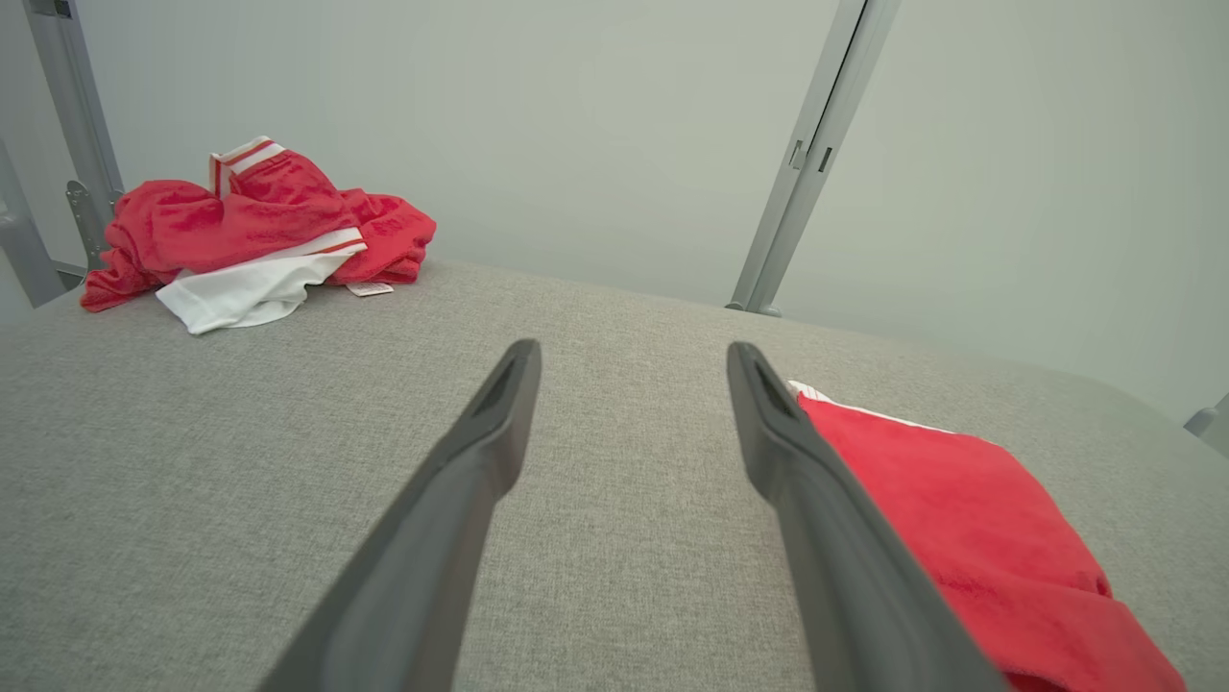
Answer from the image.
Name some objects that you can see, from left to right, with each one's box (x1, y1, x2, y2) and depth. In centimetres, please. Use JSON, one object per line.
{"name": "red folded cloth", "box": [81, 137, 436, 311], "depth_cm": 30.9}
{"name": "red folded cloth", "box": [792, 383, 1185, 692], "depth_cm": 20.3}

